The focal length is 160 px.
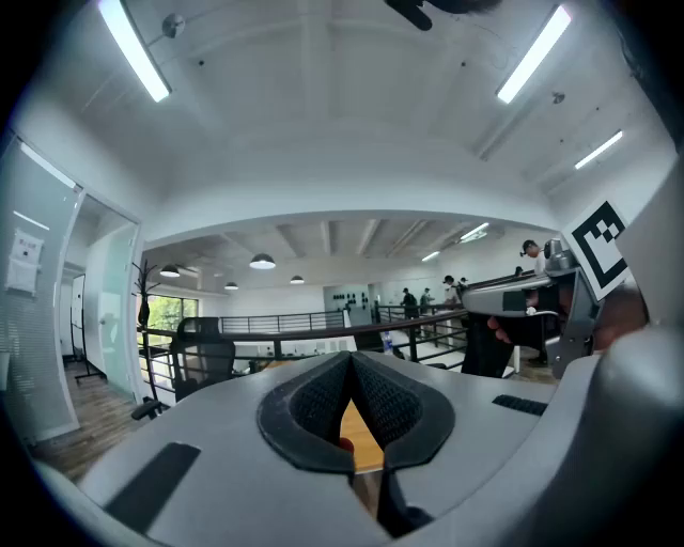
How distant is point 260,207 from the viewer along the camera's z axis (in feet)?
5.172

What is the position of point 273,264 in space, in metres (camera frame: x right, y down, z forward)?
(-1.523, -0.168, 3.174)

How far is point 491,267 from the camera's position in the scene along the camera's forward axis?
4176mm

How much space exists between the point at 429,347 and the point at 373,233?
3.675 m

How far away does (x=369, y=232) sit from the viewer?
5.068 metres

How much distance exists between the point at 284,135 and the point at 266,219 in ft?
4.566

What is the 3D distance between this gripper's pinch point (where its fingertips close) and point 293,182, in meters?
1.995

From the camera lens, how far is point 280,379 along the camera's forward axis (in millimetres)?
70

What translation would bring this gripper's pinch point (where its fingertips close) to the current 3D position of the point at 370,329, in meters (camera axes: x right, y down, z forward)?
(0.208, 0.474, 1.328)

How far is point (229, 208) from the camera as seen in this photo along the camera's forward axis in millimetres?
1550

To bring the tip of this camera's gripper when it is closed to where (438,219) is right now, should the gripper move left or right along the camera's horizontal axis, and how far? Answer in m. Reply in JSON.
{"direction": "right", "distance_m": 1.194}

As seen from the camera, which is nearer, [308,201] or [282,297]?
[308,201]

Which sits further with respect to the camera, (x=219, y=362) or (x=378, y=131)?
(x=378, y=131)

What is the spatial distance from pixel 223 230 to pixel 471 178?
3.526m

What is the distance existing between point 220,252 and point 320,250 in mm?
3595

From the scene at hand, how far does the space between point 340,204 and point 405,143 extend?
1.472m

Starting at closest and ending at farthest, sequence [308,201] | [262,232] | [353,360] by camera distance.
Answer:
[353,360] < [308,201] < [262,232]

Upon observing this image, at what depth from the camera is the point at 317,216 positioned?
1.689 metres

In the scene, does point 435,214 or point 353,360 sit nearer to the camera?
point 353,360

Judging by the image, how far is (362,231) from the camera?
521.9 cm

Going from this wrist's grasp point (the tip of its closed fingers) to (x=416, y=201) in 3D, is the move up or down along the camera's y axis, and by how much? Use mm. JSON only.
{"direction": "up", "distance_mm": 895}

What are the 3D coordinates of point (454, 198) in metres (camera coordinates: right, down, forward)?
(1.433, -0.991, 1.814)

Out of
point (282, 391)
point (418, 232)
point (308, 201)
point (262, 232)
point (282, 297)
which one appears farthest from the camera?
point (282, 297)

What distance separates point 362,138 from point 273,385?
2.618 m

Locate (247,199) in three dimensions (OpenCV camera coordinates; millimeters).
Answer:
(-1132, -837, 1587)

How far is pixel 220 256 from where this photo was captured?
4927 mm

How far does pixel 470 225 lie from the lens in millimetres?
4226
